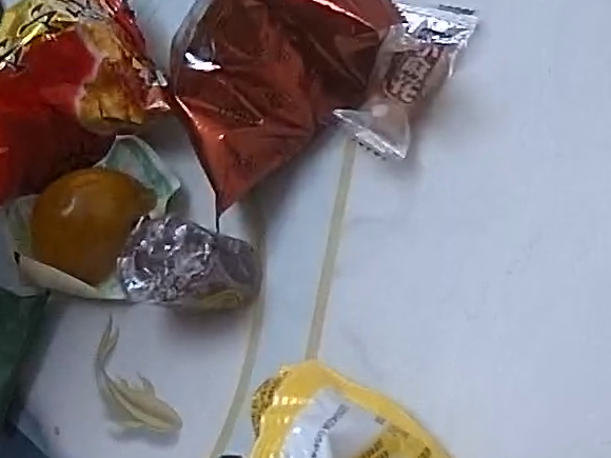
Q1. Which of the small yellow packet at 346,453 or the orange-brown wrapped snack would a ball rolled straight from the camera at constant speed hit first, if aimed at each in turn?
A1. The small yellow packet

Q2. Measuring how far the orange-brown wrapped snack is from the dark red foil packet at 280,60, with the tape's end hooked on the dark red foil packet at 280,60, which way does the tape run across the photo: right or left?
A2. Left

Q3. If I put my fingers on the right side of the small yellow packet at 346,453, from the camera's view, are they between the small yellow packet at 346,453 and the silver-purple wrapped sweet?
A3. No

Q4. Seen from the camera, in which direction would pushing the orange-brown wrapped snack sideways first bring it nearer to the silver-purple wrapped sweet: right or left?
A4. Right

